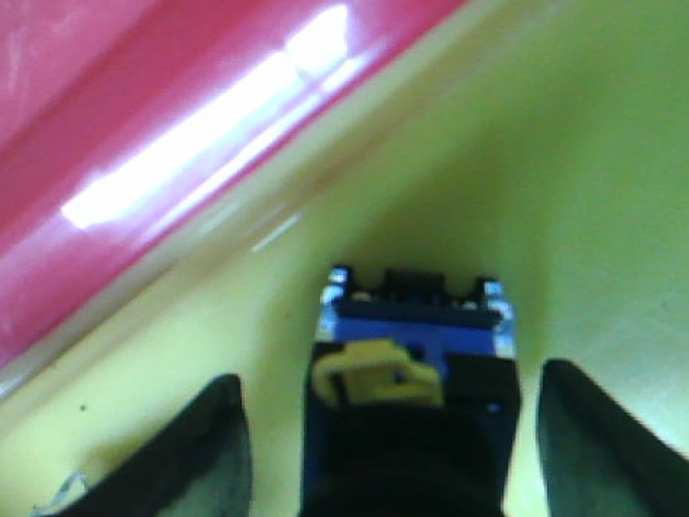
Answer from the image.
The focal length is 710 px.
<question>Tell me the distance from the viewpoint to the point at [646, 387]. Give it in centimetres. Answer in a sentence.</question>
<answer>The camera is separated from the point at [646, 387] by 13.0 cm.</answer>
<question>What distance separates the point at [650, 374] from the camera? Give it in centimetres. Answer in a sentence.</question>
<answer>From the lens, the point at [650, 374] is about 12.9 cm away.</answer>
<question>I need to know: is the point at [214, 145] over 11 cm from the camera? Yes or no?</question>
<answer>no</answer>
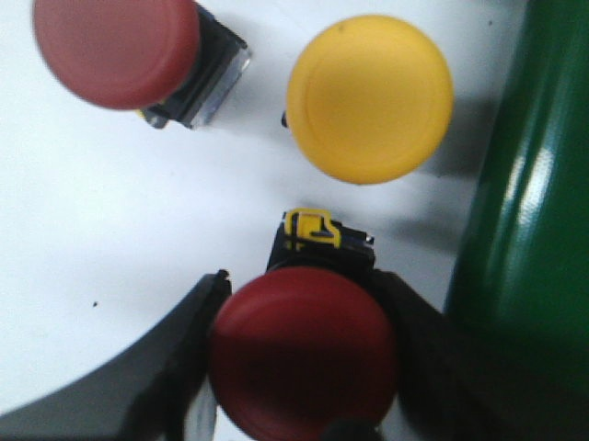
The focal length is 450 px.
<question>Tell me the distance from the viewpoint to the point at [334, 387]. Give it in centimetres. Answer in a sentence.</question>
<answer>The camera is separated from the point at [334, 387] by 9.1 cm.</answer>
<question>What distance separates the point at [329, 116] from the camera? Give it in centimetres. Answer in a sentence.</question>
<answer>From the lens, the point at [329, 116] is about 10.5 cm away.</answer>
<question>I need to know: is the point at [148, 301] over 40 cm from the camera? Yes or no?</question>
<answer>no</answer>
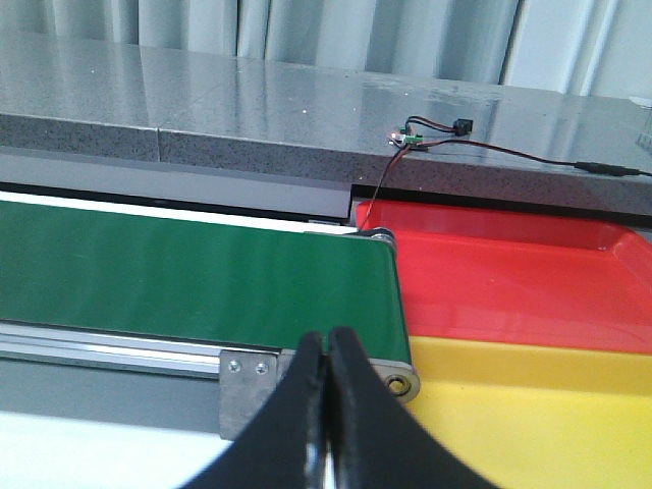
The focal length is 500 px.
<question>Tell me the distance from the viewpoint to the point at [597, 306]. Give it in centimetres. Answer in a sentence.</question>
<answer>The camera is separated from the point at [597, 306] by 49.4 cm.</answer>
<question>What distance separates the point at [78, 206] from the camera? Give it in centimetres. Answer in a sentence.</question>
<answer>From the lens, the point at [78, 206] is about 58.2 cm away.</answer>
<question>I need to know: is the point at [466, 398] over 22 cm from the camera? Yes or no?</question>
<answer>yes</answer>
